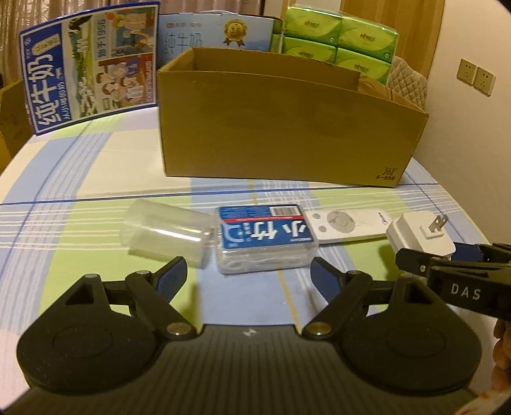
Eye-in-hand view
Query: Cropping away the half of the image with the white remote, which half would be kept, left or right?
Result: left
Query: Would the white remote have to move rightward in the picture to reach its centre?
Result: no
